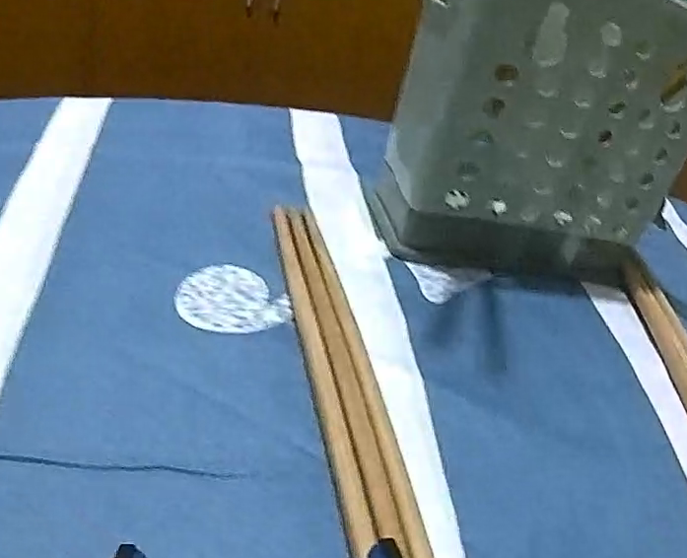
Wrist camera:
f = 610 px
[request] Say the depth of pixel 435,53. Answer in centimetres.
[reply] 22.3 centimetres.
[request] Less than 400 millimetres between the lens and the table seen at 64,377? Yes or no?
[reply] Yes.
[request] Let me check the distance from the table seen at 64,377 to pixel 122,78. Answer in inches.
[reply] 51.4 inches.
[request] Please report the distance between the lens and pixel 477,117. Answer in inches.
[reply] 8.7 inches.
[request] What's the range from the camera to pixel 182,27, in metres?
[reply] 1.255 metres.
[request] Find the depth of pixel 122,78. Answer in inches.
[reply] 51.1 inches.
